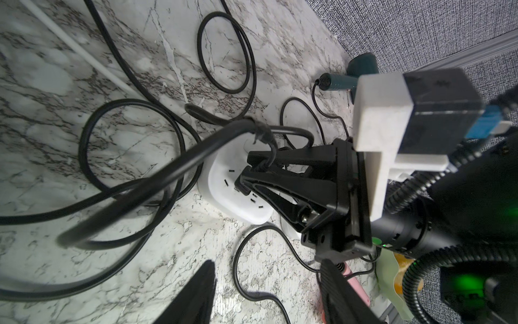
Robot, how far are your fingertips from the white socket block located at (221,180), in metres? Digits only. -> 0.104
